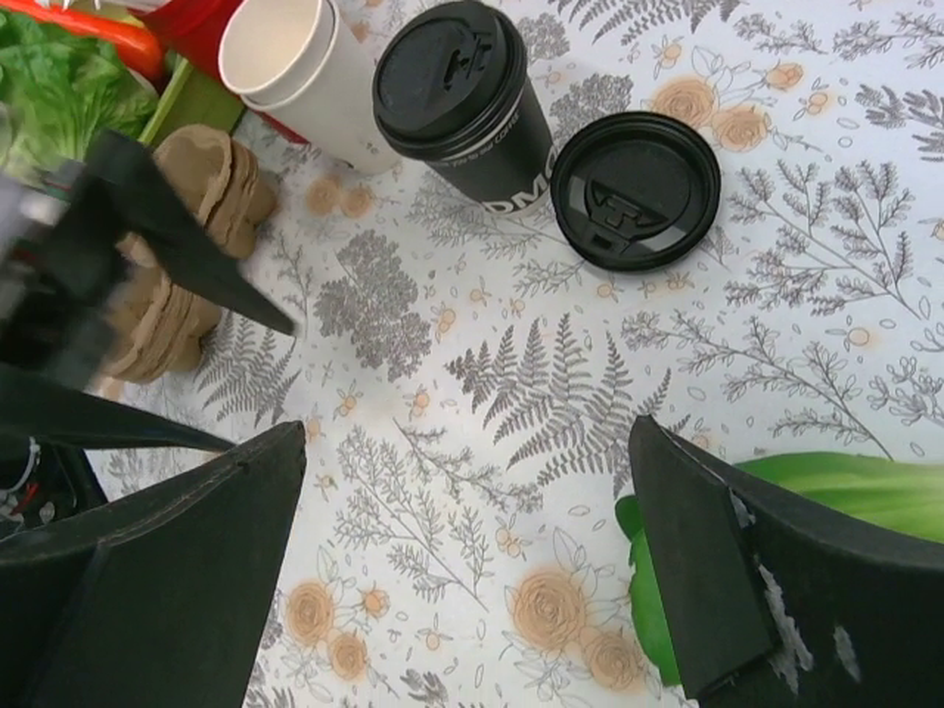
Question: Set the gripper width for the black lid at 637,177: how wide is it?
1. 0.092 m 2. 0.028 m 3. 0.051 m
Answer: 1. 0.092 m

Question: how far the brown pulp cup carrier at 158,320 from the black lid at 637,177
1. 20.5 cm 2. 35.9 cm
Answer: 2. 35.9 cm

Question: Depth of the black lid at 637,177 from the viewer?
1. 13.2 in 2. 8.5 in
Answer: 1. 13.2 in

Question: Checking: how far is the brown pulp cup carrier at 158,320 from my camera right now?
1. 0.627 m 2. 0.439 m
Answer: 2. 0.439 m

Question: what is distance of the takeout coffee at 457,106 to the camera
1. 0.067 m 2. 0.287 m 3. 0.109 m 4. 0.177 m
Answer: 2. 0.287 m

